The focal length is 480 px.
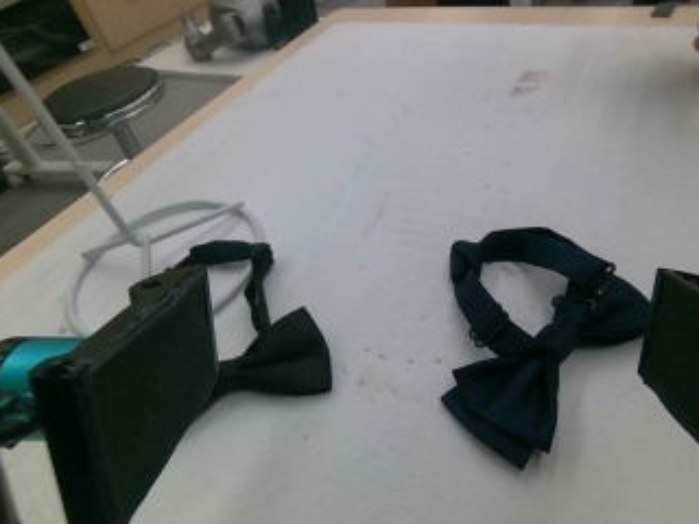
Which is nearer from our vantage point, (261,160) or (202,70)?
(261,160)

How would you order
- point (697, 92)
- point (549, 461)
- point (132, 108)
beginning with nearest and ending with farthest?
point (549, 461), point (697, 92), point (132, 108)

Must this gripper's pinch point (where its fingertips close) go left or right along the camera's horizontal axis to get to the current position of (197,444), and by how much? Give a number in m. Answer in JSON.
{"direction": "left", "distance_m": 0.091}

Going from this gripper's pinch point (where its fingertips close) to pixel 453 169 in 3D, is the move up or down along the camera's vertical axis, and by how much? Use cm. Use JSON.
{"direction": "up", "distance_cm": 7.8}

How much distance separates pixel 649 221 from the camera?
28.0cm

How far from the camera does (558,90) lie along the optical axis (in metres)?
0.409

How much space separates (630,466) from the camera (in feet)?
0.614

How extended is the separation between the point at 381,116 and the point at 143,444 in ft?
1.325

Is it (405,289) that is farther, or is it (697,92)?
(697,92)

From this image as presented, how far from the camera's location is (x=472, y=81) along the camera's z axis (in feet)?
1.476

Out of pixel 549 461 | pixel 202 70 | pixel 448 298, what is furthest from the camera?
pixel 202 70

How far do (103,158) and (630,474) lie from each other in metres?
1.978

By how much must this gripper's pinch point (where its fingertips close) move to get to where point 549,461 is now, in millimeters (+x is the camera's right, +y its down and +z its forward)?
(68, 78, 83)

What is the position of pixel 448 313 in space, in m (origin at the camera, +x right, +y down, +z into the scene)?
(0.056, 0.029, 0.263)

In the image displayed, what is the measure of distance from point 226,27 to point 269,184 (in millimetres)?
2170

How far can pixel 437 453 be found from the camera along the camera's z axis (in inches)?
8.23

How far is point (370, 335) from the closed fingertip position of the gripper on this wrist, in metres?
0.154

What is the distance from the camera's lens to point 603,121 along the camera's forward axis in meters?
0.364

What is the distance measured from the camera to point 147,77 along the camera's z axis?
1270mm

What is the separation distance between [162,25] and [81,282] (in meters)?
2.905

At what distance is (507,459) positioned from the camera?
0.195 meters

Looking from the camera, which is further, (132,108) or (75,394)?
(132,108)

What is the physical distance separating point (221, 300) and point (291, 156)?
0.544ft

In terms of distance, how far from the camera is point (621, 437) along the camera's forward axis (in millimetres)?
196

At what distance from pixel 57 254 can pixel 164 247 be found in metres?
0.090

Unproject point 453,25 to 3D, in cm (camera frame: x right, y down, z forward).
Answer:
(12.5, -28.5, 56.2)

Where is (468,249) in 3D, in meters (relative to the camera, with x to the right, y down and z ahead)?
(0.069, -0.007, 0.271)
